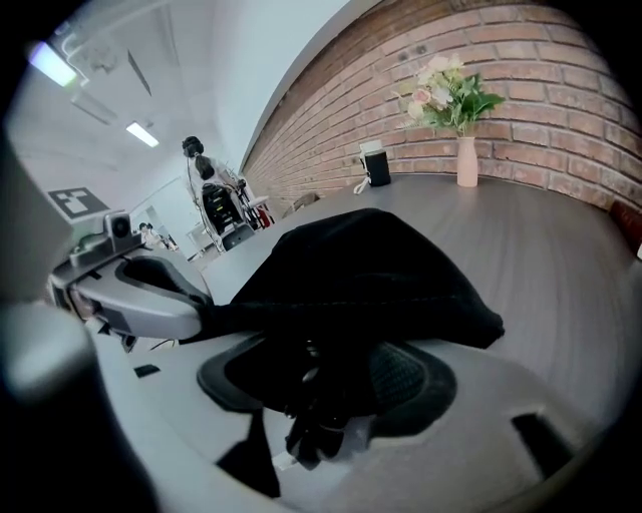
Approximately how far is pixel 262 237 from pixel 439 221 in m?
0.459

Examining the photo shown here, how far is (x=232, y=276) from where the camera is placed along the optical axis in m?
0.318

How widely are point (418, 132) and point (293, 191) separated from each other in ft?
4.592

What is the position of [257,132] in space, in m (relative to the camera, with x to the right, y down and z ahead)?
(-0.676, -1.241, 1.271)

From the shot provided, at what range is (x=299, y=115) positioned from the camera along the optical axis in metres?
0.821

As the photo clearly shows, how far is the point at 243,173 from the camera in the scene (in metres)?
3.187

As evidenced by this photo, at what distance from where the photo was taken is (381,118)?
479 millimetres

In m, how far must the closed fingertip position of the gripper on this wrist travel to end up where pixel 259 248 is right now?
0.331

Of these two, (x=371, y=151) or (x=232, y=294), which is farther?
(x=371, y=151)

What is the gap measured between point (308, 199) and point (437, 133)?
1043 mm

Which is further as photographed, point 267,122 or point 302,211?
point 267,122

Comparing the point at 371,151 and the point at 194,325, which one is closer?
the point at 194,325

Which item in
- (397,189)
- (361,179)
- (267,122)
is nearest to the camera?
(397,189)

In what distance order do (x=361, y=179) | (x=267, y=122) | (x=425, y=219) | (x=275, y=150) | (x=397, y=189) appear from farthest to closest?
1. (x=275, y=150)
2. (x=267, y=122)
3. (x=361, y=179)
4. (x=397, y=189)
5. (x=425, y=219)

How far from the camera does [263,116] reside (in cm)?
96.1

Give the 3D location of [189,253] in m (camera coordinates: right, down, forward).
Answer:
(-3.395, 0.084, 3.124)

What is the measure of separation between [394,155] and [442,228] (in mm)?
514

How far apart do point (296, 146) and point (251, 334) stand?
4.417 ft

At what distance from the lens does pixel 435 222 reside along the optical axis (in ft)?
0.737

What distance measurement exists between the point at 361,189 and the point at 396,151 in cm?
26.6

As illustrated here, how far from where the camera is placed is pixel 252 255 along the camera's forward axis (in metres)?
0.370

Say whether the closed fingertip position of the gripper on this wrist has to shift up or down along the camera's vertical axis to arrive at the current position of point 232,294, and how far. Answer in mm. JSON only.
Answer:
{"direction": "down", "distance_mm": 30}

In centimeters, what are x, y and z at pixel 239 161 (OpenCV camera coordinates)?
(-147.2, -159.0, 226.3)

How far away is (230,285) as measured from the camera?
28.8 centimetres

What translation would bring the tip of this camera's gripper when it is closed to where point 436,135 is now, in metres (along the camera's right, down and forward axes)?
(0.403, -0.449, 0.259)

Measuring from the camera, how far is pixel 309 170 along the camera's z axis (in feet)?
3.707

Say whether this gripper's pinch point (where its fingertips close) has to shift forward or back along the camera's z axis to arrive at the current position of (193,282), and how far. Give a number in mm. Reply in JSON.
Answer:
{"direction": "back", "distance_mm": 18}
